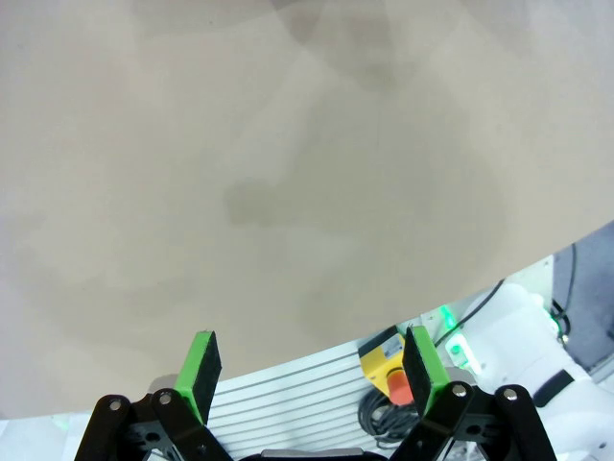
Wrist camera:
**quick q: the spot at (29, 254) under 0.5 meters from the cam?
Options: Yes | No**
Yes

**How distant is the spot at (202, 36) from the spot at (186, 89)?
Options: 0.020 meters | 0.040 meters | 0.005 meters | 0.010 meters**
0.040 meters

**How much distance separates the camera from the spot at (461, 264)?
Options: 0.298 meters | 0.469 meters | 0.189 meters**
0.298 meters

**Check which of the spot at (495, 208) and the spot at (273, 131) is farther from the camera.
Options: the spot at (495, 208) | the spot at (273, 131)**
the spot at (495, 208)

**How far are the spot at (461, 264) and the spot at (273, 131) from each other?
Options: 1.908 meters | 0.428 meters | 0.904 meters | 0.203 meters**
0.203 meters

